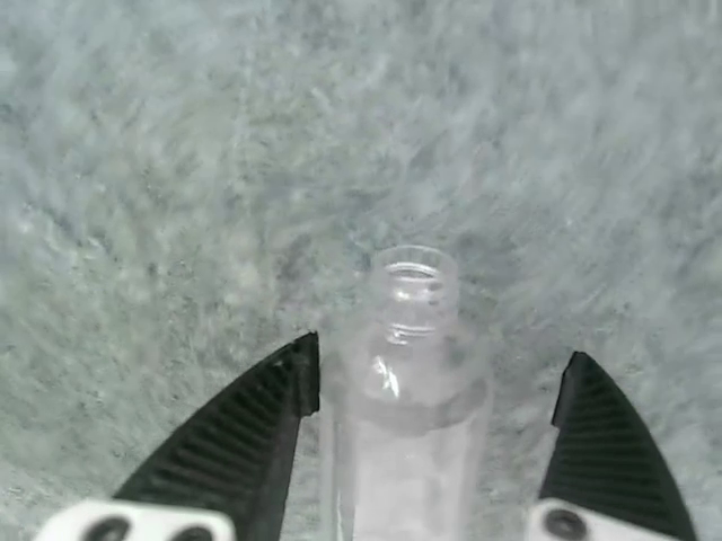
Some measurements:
### Tell me the distance from the viewpoint to point (252,25). Roughly is fine.
approx. 12 centimeters

### Depth to point (269,248), please. Roughly is fine.
approx. 14 centimeters

### Give me the range from the camera to the topless bottle located at (412,327). Roughly is fine.
approx. 14 centimeters

### Give me the direct distance from point (280,163) to the topless bottle located at (412,327). Roughly is fine.
approx. 6 centimeters

### What depth would a depth sensor at the camera report for point (574,511)? Roughly is fine.
approx. 8 centimeters

